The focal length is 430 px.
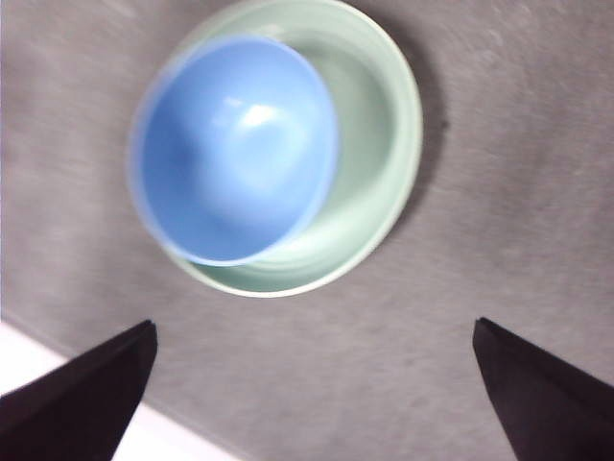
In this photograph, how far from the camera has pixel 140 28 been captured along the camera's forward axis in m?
0.35

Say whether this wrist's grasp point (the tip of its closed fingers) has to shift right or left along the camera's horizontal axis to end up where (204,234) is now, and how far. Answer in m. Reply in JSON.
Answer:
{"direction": "left", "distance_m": 0.072}

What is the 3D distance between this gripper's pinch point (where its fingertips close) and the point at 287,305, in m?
0.18

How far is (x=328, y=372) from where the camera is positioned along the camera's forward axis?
11.22 inches

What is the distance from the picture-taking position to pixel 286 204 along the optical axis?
0.29 meters

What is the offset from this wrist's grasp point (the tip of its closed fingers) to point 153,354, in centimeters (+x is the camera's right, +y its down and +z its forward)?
(-4.7, 0.6, 0.1)

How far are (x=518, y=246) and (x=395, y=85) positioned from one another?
0.12 m

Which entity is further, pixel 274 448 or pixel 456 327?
pixel 274 448

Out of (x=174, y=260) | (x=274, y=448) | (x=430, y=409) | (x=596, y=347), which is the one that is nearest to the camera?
(x=596, y=347)

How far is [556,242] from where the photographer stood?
24.5cm

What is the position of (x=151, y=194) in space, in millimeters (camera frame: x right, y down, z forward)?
(-107, -23, 283)

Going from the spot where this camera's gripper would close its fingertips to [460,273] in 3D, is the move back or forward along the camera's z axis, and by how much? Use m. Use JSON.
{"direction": "forward", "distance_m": 0.138}

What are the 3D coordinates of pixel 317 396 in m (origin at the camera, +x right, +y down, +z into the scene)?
(0.002, 0.110, 0.287)

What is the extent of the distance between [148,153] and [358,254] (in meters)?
0.15

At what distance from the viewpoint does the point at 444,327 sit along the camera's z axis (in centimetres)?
26.2

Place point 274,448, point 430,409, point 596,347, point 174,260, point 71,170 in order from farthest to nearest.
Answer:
point 71,170, point 174,260, point 274,448, point 430,409, point 596,347

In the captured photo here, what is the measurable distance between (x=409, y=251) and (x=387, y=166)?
0.06 m

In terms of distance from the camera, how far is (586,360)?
9.34 inches

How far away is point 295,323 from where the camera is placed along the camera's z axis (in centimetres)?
29.5

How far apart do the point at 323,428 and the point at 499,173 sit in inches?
7.69

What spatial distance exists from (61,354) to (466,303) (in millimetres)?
323

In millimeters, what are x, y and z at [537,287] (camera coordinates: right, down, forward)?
(127, 33, 247)

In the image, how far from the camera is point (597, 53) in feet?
0.80

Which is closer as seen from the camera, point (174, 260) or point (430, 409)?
point (430, 409)

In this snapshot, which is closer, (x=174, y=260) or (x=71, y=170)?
(x=174, y=260)

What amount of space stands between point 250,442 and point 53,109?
0.32 metres

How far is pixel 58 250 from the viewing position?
366 mm
